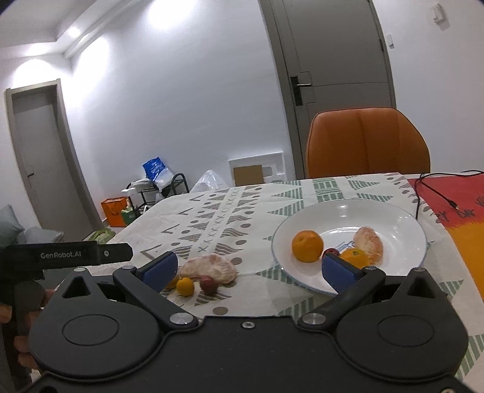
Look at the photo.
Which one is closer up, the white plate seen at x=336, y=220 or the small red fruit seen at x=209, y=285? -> The small red fruit.
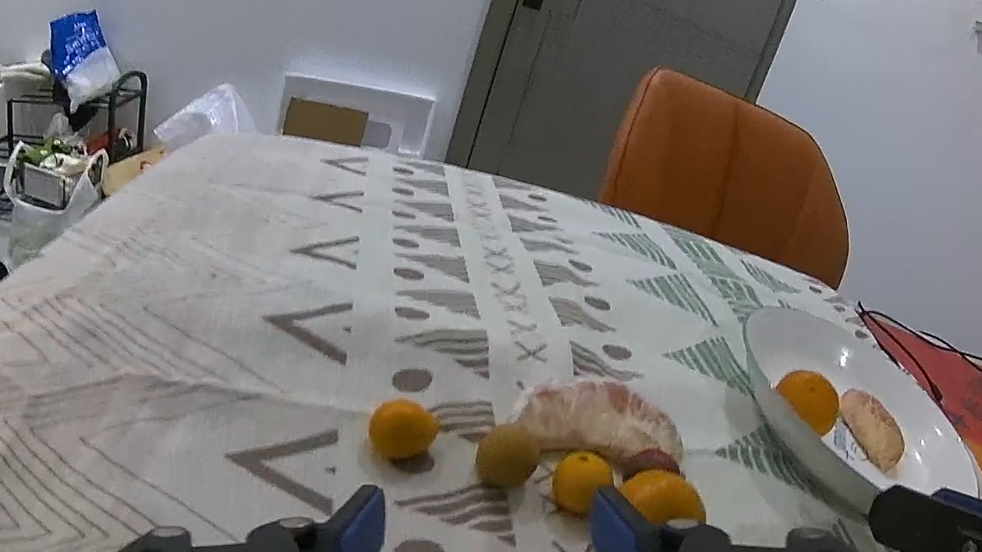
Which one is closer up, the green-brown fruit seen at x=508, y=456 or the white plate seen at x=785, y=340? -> The green-brown fruit.
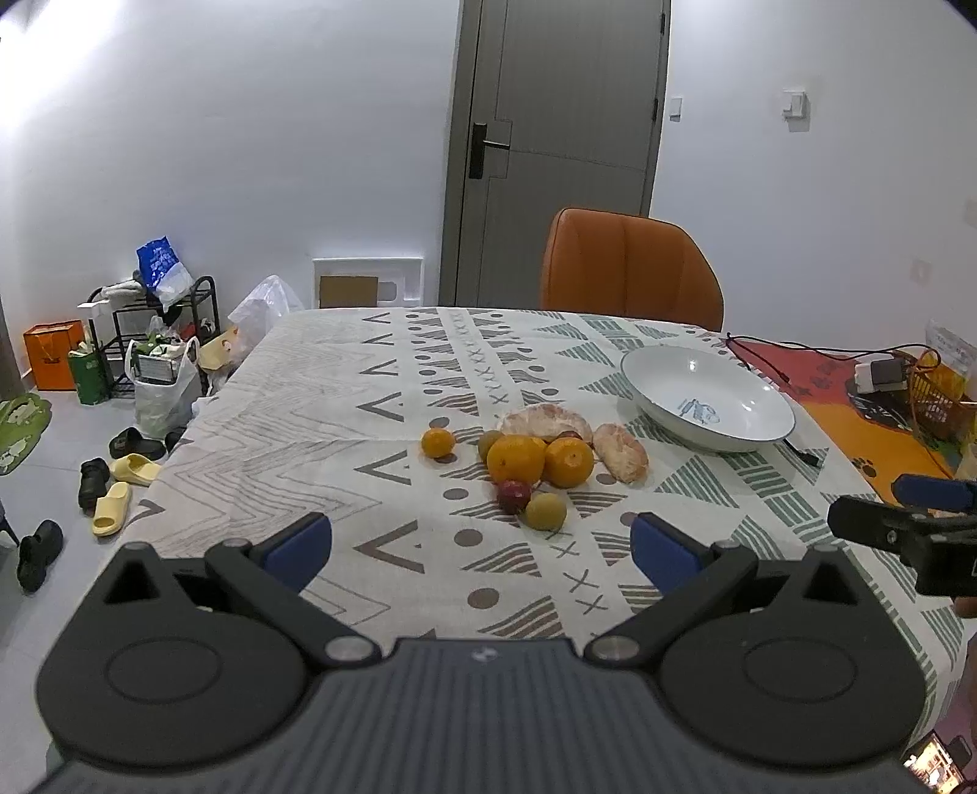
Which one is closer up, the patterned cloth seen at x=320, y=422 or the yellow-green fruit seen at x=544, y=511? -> The yellow-green fruit.
